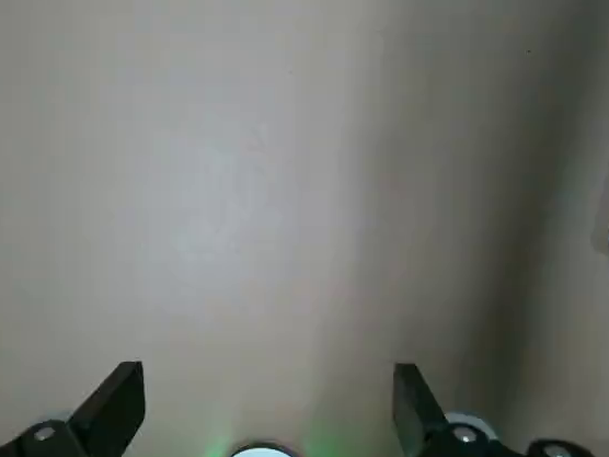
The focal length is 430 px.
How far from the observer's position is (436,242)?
60.2cm

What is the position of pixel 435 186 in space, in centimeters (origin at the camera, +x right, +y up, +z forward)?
(17.7, 5.6, 58.2)

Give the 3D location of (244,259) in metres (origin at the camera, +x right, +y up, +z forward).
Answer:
(-0.086, -0.044, 0.607)

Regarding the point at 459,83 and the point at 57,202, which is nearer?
the point at 459,83

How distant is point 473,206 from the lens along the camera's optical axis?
0.589 m

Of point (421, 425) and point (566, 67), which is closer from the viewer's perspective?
point (421, 425)

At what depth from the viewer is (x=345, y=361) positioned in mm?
650

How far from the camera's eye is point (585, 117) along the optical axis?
0.559 metres

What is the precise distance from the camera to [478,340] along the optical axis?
0.641 metres

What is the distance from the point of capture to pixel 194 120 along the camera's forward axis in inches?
21.93

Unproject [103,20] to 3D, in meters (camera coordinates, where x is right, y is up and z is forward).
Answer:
(-0.252, 0.261, 0.525)

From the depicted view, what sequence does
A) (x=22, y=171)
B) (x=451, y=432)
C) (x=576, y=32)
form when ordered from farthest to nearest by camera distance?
1. (x=22, y=171)
2. (x=576, y=32)
3. (x=451, y=432)

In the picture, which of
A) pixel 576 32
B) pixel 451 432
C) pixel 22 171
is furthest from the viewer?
pixel 22 171

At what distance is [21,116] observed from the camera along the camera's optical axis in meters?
0.554

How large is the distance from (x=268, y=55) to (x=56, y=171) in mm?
330

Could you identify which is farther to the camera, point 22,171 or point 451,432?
point 22,171

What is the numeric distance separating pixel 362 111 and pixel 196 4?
24.5 centimetres

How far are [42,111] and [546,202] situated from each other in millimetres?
691

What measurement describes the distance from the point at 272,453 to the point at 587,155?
64.0cm

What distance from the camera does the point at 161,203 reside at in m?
0.586

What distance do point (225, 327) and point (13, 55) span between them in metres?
0.461

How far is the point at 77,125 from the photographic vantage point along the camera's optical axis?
55.8 centimetres

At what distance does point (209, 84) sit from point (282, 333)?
366 millimetres
